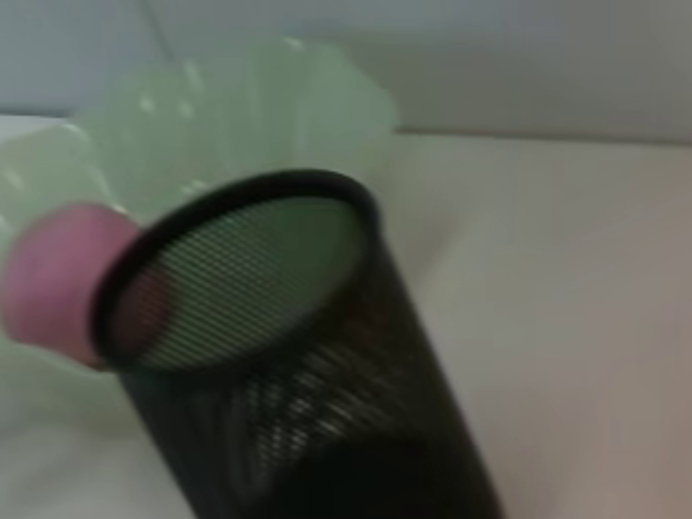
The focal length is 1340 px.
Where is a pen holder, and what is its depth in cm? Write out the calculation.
Pixel: (319, 335)
Edge pixels: (174, 476), (437, 366)
Apparent span = √((437 - 174)² + (476 - 366)²) = 285 px
Real span ≈ 7.3 cm
Distance from the camera = focal length · real span / apparent span = 1340 · 7.3 / 285 = 34.3 cm
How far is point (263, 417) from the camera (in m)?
0.320
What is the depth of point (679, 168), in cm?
47.7
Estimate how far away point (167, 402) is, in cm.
32.4
